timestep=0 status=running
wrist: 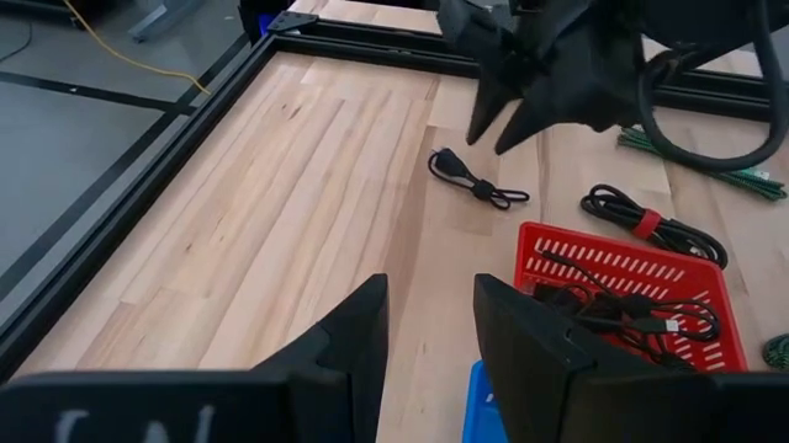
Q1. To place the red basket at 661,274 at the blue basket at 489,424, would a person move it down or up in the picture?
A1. down

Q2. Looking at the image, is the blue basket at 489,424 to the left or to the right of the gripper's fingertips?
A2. right

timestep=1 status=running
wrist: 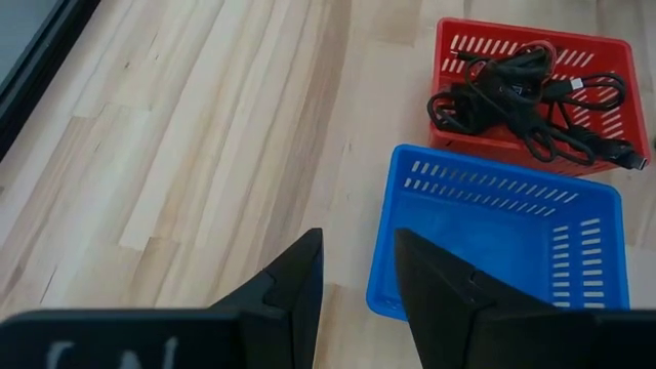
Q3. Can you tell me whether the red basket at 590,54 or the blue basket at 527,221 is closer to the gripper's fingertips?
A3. blue basket

